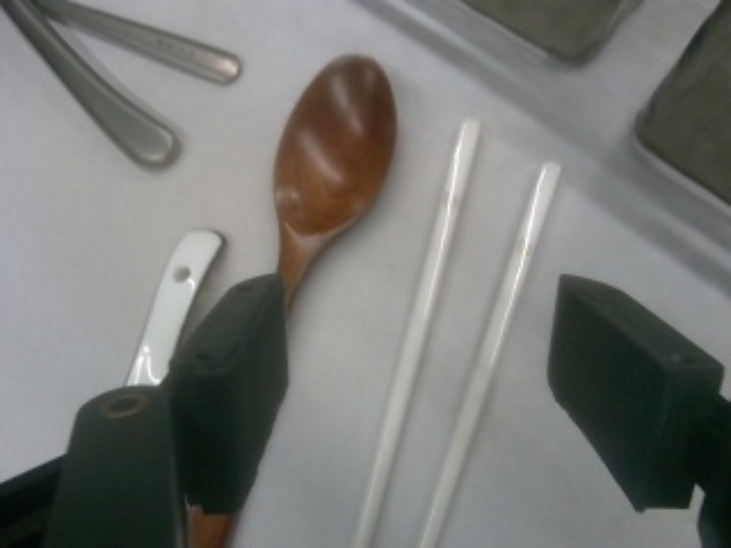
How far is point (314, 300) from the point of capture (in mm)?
176

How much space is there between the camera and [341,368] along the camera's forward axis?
0.557 feet

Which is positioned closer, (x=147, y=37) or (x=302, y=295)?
(x=302, y=295)

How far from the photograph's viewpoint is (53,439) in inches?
7.05

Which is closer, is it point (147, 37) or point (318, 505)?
point (318, 505)

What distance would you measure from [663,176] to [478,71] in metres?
0.076

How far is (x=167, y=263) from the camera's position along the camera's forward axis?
6.98 inches

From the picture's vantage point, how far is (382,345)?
6.67 inches

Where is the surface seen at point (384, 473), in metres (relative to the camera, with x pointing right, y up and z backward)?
(0.006, -0.065, -0.160)

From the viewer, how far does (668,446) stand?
0.069 m

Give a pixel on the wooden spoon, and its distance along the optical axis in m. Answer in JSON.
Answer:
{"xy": [330, 160], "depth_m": 0.171}

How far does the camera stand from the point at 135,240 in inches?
7.56

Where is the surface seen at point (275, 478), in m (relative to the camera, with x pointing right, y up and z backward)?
(-0.030, -0.068, -0.165)

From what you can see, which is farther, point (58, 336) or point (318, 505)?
point (58, 336)

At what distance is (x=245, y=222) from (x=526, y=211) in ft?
0.335

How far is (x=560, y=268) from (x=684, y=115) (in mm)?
58

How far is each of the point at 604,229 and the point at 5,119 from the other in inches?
9.68

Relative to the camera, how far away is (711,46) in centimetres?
12.4
